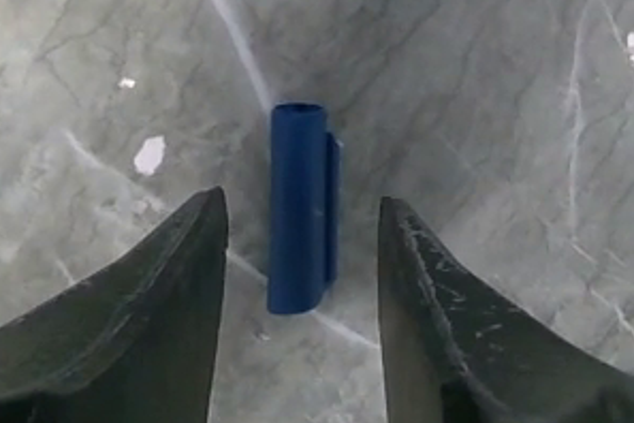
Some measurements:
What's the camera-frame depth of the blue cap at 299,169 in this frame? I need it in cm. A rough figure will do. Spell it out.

sixteen centimetres

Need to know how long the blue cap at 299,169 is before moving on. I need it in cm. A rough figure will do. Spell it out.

four centimetres

